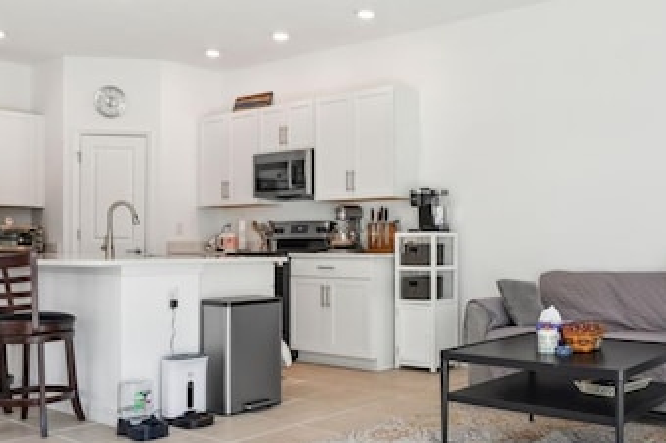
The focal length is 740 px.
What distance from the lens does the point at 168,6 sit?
5941mm

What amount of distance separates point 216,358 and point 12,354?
1.53m

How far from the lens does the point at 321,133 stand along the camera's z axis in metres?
6.66

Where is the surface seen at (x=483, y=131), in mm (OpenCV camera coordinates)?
(1197, -714, 5794)

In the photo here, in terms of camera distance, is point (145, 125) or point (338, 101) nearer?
point (338, 101)

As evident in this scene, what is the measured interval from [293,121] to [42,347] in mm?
3475

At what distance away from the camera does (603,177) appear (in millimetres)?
5035

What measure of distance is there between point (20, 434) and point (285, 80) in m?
4.27

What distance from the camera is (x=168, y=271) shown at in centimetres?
433

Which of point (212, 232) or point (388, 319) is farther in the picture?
point (212, 232)

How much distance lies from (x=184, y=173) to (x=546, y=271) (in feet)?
13.5

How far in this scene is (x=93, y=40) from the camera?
6983mm

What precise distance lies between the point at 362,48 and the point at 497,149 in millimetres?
1696

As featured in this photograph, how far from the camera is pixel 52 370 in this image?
4.78 m

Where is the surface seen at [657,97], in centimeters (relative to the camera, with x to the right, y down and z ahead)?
(219, -84, 478)

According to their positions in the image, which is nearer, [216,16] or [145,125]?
[216,16]

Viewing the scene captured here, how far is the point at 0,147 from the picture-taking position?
7572 mm

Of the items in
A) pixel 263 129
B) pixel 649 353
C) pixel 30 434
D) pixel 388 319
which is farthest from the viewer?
pixel 263 129

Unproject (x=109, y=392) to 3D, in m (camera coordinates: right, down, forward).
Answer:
(-1.20, 0.94, 4.21)

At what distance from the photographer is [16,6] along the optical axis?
6.09 m

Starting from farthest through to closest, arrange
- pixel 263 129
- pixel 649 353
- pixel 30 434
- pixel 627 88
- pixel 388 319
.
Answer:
pixel 263 129 → pixel 388 319 → pixel 627 88 → pixel 30 434 → pixel 649 353

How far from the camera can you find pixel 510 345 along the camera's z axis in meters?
3.51

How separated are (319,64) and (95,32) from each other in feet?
6.22
